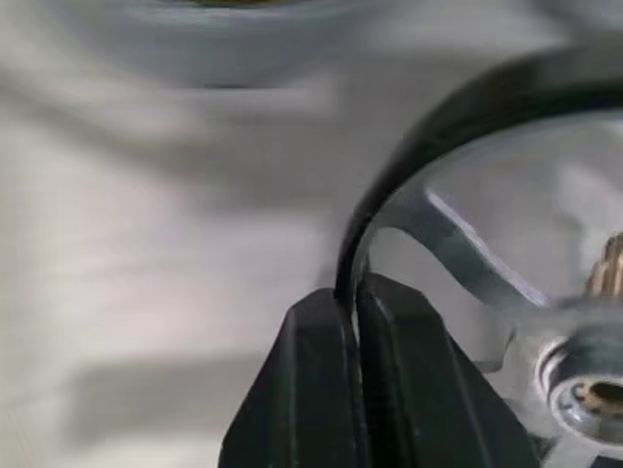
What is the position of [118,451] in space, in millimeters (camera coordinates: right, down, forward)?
(-35, 40, 109)

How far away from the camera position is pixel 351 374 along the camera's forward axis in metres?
0.07

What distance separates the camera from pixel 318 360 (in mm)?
72

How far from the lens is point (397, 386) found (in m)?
0.07

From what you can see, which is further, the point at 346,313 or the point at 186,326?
the point at 186,326

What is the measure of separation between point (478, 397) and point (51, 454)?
78mm

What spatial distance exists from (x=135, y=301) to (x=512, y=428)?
7.3 centimetres

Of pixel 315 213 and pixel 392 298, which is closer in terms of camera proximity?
pixel 392 298

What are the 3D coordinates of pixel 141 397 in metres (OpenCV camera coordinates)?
(-0.031, 0.030, 0.111)

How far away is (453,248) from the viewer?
91 millimetres

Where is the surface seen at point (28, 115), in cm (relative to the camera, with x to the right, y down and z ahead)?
(-5.4, -2.3, 11.6)

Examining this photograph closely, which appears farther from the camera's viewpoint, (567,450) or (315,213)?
(315,213)

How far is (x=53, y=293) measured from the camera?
110mm

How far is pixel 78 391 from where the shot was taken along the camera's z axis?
108mm

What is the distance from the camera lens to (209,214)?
0.12 meters

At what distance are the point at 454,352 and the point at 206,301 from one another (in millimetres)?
58

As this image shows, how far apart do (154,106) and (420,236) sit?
0.204 ft

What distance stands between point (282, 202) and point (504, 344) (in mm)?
53

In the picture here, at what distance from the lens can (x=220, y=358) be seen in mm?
116

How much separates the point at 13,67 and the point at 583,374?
0.11 m

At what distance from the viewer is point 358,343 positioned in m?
0.08
